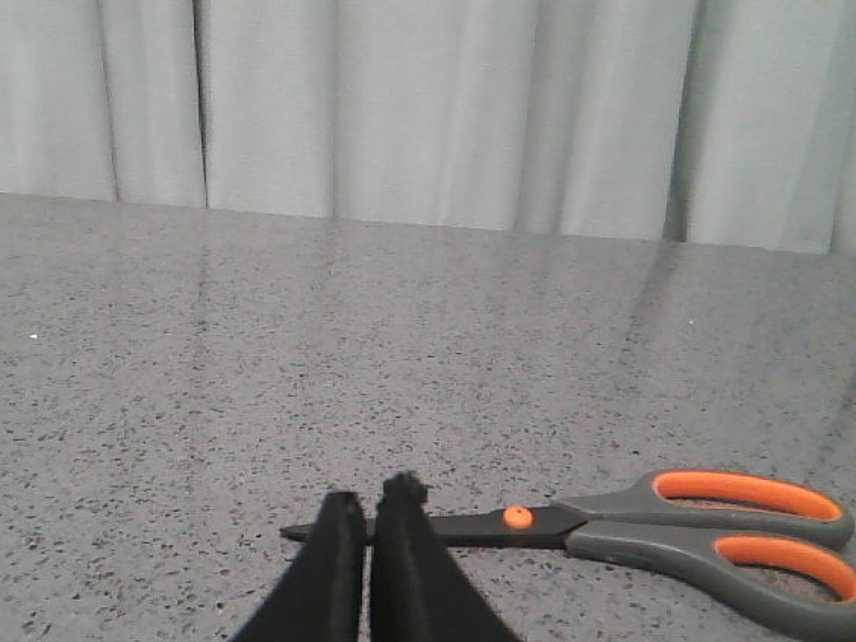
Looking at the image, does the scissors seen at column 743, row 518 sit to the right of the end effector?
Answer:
Yes
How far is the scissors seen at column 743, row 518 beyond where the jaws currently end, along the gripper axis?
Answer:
128 mm
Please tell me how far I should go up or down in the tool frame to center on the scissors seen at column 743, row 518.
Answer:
Down 84 mm
